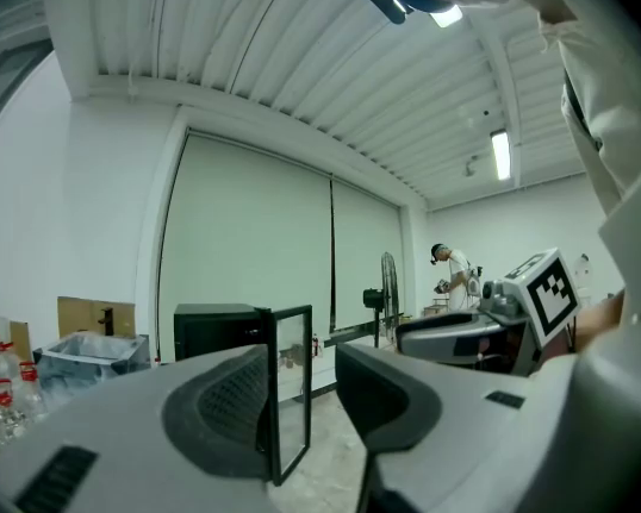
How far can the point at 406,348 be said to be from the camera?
15.4cm

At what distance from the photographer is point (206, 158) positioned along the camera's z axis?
134.6cm

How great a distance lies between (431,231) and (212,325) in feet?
14.72

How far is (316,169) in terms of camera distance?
84.21 inches

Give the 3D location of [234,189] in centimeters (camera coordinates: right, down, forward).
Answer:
(-78.9, -62.6, 149.2)

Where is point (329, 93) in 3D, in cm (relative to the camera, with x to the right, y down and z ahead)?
(12.9, -161.6, 143.1)

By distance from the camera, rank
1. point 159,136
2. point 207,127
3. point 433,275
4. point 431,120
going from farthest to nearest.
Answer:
point 433,275, point 431,120, point 207,127, point 159,136

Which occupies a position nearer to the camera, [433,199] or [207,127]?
[207,127]

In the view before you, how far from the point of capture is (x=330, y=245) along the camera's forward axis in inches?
85.03

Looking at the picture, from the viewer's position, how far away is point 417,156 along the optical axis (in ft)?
7.83

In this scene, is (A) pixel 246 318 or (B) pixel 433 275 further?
(B) pixel 433 275

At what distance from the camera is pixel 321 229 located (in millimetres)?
2090

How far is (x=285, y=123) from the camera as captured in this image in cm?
162.4

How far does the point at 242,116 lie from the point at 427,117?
6.618ft

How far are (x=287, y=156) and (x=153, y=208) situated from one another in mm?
1502

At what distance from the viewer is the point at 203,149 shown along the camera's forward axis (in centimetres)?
132.6

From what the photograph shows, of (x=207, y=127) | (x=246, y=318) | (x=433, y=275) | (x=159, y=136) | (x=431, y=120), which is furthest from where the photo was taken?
(x=433, y=275)

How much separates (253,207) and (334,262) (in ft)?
3.66

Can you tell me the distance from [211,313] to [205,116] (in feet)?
5.67

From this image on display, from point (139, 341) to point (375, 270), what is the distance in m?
2.75

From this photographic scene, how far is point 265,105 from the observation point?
58.52 inches

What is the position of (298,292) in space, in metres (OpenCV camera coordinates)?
(-0.223, 0.369, 1.814)

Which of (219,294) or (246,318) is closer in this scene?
(246,318)
